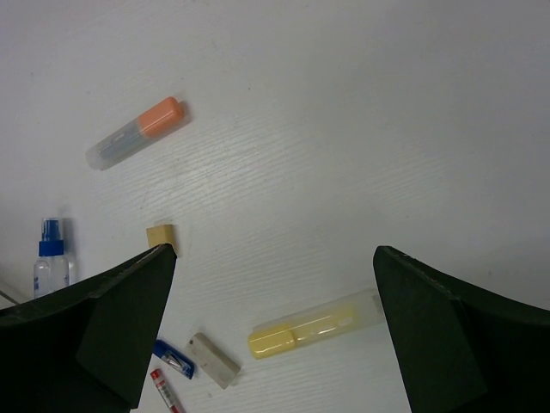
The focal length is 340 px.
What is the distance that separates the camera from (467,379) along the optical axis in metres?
0.075

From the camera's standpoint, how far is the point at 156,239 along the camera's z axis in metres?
0.325

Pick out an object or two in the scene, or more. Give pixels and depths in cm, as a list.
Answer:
- yellow highlighter (314, 324): 28.4 cm

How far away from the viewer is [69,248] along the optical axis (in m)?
0.368

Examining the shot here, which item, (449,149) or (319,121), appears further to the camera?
(319,121)

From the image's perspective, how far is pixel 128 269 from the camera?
111 mm

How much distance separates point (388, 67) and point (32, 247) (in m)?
0.418

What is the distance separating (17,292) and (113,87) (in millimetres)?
260

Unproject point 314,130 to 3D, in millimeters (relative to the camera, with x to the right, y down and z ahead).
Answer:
(37, -65, 296)

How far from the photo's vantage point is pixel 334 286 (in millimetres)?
290

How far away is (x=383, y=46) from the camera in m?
0.281

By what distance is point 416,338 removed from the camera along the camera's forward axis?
10.3 cm

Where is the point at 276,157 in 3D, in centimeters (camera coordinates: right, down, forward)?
(0.4, -4.3, 30.5)

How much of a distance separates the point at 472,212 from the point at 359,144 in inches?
4.05

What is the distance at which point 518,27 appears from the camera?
0.838 feet

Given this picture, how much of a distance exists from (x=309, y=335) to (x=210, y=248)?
0.119 m

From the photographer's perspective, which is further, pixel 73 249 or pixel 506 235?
pixel 73 249

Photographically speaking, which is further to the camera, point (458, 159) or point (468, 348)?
point (458, 159)
